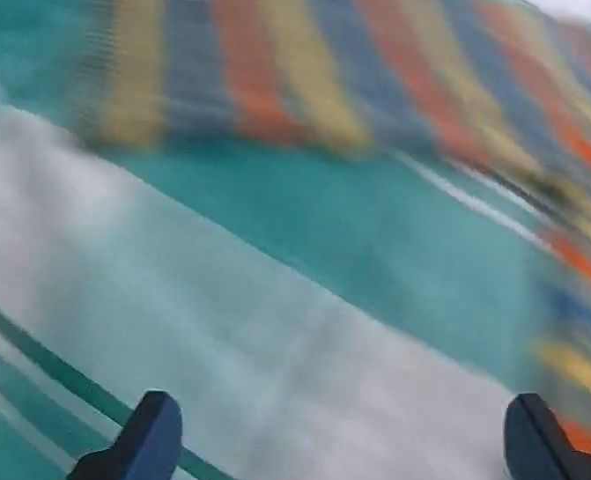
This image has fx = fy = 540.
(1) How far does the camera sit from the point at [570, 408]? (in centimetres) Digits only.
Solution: 17.7
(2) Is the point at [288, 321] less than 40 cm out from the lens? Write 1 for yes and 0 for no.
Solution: 1
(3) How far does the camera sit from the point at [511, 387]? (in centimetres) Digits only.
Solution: 18.0
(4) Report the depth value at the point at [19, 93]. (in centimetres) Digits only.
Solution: 21.4
